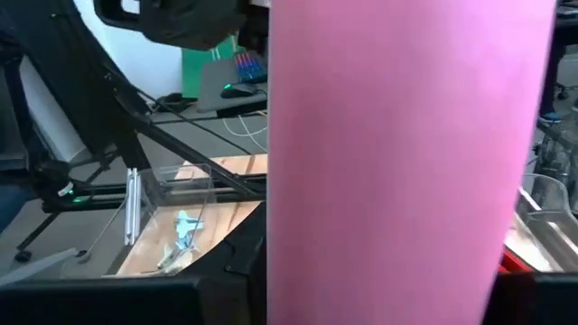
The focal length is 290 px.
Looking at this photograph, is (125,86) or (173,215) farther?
(173,215)

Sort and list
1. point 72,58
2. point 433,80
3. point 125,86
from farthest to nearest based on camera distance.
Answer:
point 125,86 → point 72,58 → point 433,80

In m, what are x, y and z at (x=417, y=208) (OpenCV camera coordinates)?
(0.021, 0.008, 0.049)

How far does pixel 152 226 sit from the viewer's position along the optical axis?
1.995ft

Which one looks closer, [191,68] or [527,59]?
[527,59]

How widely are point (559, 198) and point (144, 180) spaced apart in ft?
2.460

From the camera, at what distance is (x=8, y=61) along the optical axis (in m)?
0.550

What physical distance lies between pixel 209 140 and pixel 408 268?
2.702 meters

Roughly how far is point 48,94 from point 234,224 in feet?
8.511

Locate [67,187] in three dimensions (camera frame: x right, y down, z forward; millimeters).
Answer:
(-537, 59, 686)

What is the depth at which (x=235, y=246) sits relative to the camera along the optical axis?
7.1cm

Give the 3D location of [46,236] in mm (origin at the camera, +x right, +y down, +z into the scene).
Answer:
(-1632, 490, 1907)

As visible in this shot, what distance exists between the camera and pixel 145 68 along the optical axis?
3153 millimetres

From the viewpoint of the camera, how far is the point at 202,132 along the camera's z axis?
109.75 inches

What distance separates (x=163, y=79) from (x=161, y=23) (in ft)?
11.613

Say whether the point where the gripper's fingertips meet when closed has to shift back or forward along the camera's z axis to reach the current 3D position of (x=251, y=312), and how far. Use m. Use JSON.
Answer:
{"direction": "back", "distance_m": 0.045}

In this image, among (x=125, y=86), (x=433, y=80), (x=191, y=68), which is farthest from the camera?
(x=191, y=68)

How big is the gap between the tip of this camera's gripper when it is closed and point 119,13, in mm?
146

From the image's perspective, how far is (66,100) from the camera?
92.70 inches

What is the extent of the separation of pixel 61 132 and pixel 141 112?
249.7 centimetres

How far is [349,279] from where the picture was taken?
0.053 metres

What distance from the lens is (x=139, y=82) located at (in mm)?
3227

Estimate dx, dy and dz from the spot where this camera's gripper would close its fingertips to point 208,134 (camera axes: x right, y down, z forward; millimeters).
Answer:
(-815, -283, 2622)

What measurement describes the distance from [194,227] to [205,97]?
0.575 m

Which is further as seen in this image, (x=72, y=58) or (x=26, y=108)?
(x=26, y=108)

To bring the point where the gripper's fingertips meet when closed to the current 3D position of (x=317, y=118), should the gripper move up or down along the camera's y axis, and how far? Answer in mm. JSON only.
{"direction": "up", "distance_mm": 26}

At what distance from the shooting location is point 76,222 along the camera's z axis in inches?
78.84
